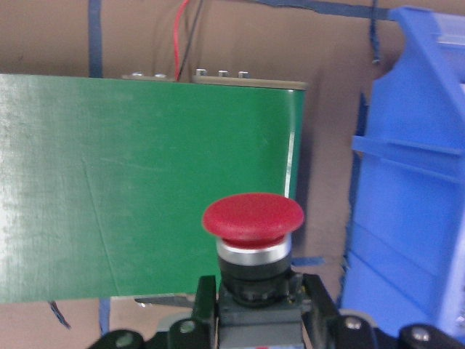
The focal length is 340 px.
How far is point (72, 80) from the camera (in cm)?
20.9
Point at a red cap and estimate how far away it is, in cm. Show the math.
Location: (254, 219)
Edges: (203, 220), (303, 220)
Span in the image = 303 - 203 = 100 px
Real span: about 4.0 cm
Depth = focal length * real span / span in the image = 340 * 4.0 / 100 = 13.6 cm
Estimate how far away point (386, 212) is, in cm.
28.3
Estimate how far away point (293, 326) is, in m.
0.128
